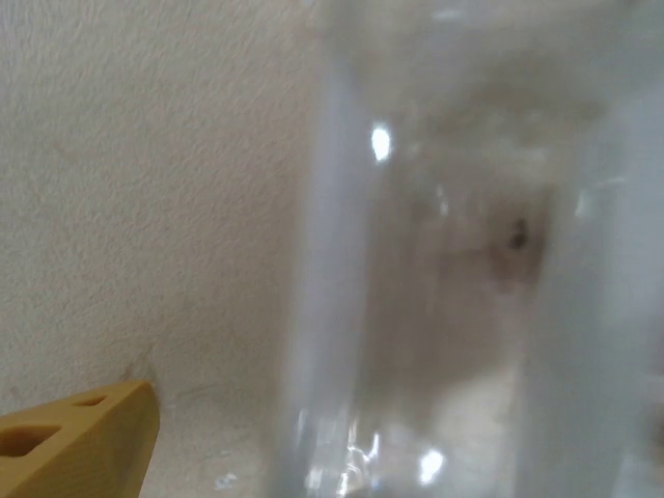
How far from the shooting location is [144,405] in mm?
89

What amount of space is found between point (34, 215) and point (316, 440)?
0.086 metres

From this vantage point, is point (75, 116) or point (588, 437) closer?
point (588, 437)

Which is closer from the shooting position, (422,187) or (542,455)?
(542,455)

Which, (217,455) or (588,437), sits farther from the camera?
(217,455)

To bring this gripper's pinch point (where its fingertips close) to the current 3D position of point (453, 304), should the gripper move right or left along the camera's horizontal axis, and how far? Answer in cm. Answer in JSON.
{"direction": "right", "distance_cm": 3.2}

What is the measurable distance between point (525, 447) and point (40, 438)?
0.375 ft

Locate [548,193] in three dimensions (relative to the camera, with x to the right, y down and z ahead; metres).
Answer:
(0.058, -0.014, 0.106)

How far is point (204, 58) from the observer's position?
9.2cm

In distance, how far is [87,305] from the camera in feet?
0.307

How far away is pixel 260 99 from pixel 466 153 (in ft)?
0.172

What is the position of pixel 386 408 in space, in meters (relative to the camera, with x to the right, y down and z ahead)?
(0.015, 0.042, 0.105)

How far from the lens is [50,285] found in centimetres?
9.2

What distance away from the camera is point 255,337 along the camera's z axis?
99 mm

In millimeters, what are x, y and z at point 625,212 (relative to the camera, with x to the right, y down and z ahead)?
(81, -9, 109)

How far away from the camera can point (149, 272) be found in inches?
3.73

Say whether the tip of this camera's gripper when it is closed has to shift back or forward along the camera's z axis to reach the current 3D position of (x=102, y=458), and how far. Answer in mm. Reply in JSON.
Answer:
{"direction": "back", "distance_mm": 20}

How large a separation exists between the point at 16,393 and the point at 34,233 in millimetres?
38

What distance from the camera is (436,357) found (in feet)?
0.346

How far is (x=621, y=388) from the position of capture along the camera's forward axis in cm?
11.4

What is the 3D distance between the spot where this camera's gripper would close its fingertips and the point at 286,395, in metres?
0.014

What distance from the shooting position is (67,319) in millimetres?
93

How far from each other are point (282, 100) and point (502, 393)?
95mm

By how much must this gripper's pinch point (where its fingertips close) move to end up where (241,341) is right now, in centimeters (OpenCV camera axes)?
(-2.2, -1.1, 0.5)

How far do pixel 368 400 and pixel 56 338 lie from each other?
0.077 meters
